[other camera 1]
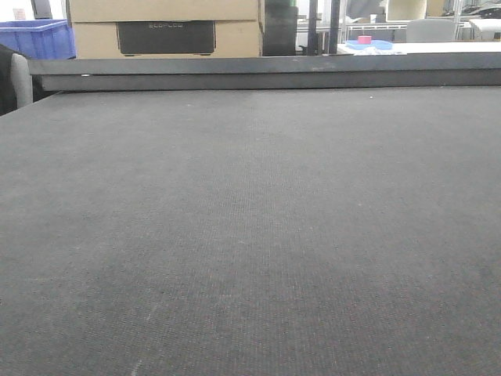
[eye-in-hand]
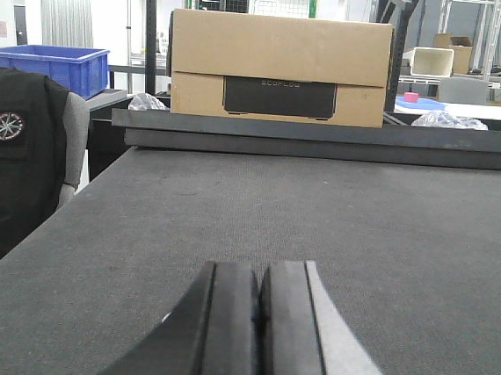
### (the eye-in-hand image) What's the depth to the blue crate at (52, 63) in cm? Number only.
150.8

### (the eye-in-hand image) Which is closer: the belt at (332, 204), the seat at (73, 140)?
belt

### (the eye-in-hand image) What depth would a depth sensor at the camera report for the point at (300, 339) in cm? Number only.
8.3

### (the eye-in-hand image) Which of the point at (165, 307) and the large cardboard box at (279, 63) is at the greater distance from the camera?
large cardboard box at (279, 63)

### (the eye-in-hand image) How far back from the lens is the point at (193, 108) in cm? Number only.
92.8

